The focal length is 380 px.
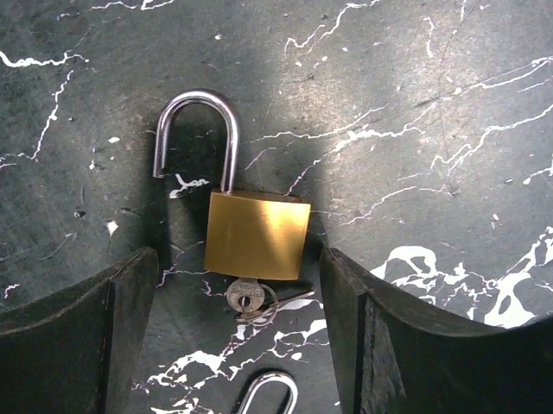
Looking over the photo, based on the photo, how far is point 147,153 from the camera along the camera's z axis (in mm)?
138

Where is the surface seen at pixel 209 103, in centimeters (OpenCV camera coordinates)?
(-2.4, -3.7, 13.4)

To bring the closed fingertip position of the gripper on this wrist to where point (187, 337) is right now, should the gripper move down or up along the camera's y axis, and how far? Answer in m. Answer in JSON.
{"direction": "down", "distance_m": 0.039}

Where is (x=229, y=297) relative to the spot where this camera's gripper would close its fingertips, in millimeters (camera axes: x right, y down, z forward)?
(-4, 18, 4)

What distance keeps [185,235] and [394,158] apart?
0.087m

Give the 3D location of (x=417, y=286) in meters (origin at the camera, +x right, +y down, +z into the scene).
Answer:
(0.060, 0.034, 0.163)

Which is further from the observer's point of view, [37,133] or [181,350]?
[181,350]

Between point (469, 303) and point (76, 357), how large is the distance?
6.20 inches

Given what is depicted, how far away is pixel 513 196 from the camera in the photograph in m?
0.154

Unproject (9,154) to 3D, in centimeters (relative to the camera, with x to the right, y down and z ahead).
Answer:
(-10.0, -2.0, 13.4)

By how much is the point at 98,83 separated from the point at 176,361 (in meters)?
0.121

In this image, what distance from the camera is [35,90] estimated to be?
0.420 ft

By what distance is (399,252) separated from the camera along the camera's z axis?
15.8 cm

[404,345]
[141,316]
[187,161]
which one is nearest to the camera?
[404,345]

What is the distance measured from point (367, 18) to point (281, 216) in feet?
0.246

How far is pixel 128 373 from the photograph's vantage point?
105 mm

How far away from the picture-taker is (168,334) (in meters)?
0.161

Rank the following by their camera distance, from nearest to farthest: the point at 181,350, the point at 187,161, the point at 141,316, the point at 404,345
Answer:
the point at 404,345
the point at 141,316
the point at 187,161
the point at 181,350

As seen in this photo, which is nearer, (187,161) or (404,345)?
(404,345)

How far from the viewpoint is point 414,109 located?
5.55 inches

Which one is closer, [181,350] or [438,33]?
[438,33]

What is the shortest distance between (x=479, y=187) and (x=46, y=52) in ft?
0.552

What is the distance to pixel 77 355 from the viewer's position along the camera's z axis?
7.3cm

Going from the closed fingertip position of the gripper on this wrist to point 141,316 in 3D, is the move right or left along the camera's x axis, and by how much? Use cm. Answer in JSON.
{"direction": "left", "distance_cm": 2.8}

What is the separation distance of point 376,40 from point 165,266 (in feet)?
0.384

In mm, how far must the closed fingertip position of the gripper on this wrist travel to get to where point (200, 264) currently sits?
16

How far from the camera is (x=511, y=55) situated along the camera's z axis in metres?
0.138
